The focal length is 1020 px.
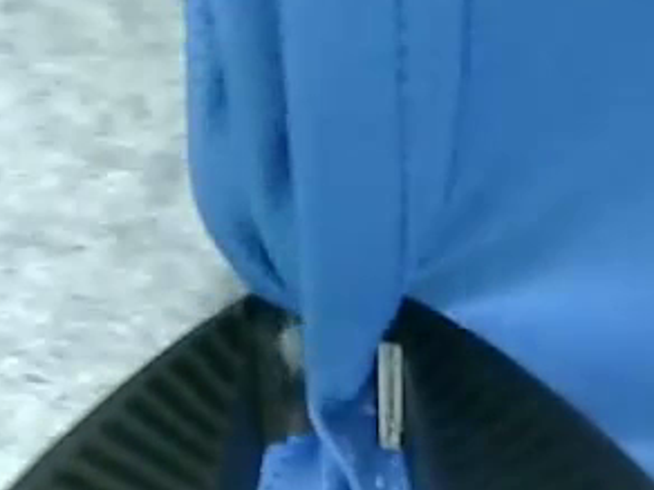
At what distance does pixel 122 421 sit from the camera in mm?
104

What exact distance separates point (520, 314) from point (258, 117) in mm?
46

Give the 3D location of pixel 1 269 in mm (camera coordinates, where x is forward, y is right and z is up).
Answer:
(156, -48, -3)

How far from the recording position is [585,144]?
11.6cm

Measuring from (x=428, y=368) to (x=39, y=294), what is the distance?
0.070 meters

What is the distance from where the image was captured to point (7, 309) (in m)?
0.162

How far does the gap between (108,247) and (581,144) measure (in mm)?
72

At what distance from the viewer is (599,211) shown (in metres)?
0.123

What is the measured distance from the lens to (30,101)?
0.438 feet

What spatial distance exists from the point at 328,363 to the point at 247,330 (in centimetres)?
1.2

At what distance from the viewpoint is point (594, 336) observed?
0.449 ft

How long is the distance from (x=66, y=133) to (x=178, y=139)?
0.048 ft

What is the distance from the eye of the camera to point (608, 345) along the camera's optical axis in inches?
5.43

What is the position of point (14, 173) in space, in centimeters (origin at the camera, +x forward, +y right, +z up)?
(14.2, -4.3, 1.0)

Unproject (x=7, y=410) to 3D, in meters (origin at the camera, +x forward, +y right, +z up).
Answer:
(0.181, -0.054, -0.028)

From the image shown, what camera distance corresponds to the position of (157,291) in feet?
0.524

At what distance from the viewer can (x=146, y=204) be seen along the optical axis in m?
0.146
